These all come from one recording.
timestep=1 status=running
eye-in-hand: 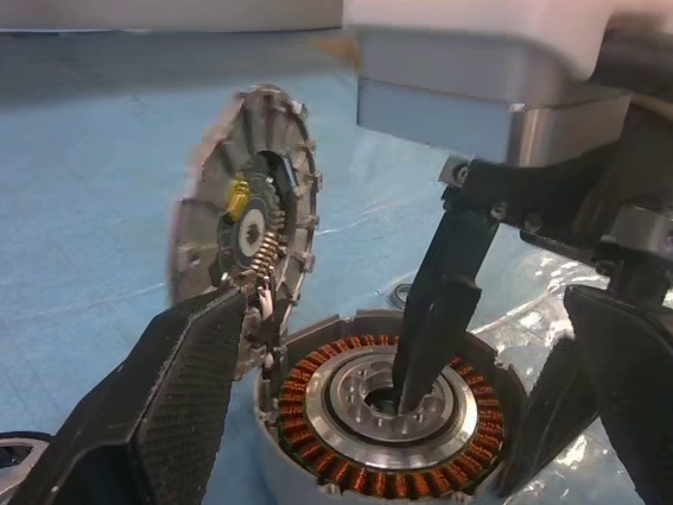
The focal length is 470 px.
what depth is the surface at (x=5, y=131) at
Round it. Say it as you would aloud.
Thirty-two centimetres
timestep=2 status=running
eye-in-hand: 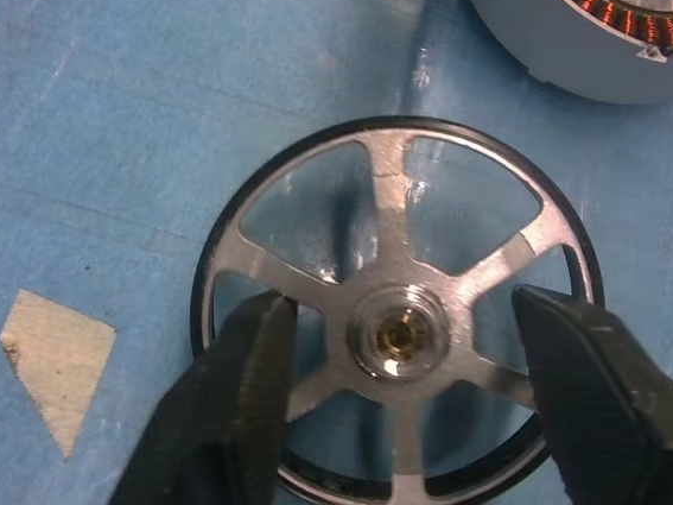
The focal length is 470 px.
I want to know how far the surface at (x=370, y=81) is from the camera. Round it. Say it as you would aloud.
Thirteen centimetres
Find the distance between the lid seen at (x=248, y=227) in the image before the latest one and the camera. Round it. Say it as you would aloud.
Fourteen centimetres
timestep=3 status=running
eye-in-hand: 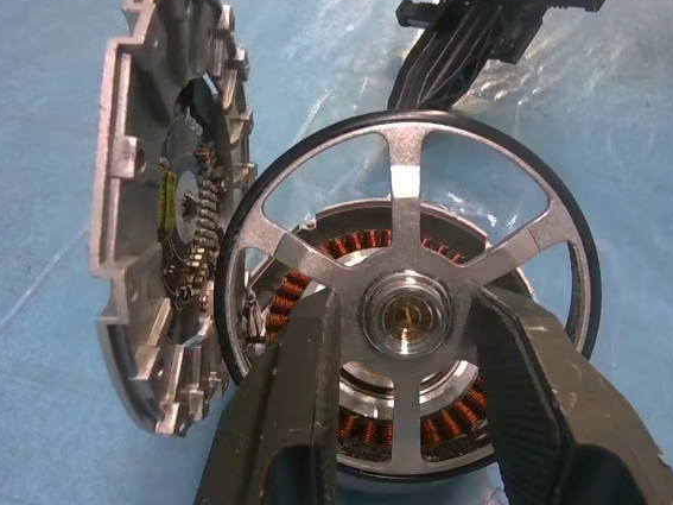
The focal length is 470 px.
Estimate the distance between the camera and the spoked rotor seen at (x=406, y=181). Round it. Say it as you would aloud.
Nine centimetres
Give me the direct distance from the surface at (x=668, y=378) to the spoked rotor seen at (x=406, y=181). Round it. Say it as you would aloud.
Fourteen centimetres
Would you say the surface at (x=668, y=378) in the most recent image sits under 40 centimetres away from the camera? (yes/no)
Yes
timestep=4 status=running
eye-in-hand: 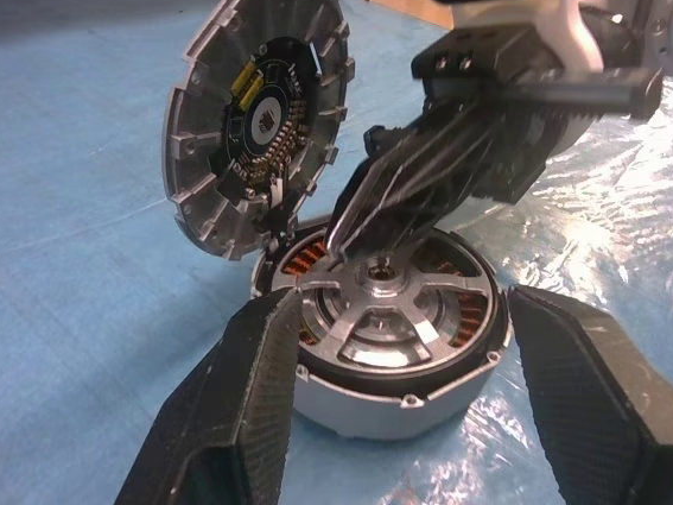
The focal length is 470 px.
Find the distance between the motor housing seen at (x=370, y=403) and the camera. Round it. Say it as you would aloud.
Fourteen centimetres
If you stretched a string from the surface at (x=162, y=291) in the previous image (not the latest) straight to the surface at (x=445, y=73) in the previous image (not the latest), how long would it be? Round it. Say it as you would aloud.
Seventeen centimetres
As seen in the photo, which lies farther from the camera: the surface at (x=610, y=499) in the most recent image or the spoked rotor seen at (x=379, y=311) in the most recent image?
The spoked rotor seen at (x=379, y=311) in the most recent image
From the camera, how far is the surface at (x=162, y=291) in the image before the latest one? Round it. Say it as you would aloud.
Nine centimetres
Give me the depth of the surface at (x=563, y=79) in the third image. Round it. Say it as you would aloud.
Twenty-eight centimetres
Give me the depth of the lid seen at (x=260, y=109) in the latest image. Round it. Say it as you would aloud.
Fifteen centimetres
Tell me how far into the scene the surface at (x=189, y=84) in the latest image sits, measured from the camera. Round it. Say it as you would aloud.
Eleven centimetres
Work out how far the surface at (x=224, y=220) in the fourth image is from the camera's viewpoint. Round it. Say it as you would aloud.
Fifteen centimetres
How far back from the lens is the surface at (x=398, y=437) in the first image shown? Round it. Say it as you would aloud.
Fourteen centimetres
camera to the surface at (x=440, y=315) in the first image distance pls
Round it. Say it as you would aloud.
Fourteen centimetres
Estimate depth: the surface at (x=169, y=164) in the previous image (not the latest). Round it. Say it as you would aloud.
Ten centimetres
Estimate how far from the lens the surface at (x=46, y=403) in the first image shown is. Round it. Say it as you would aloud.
Seventeen centimetres
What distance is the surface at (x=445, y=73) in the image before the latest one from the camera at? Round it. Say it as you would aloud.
Twenty-one centimetres
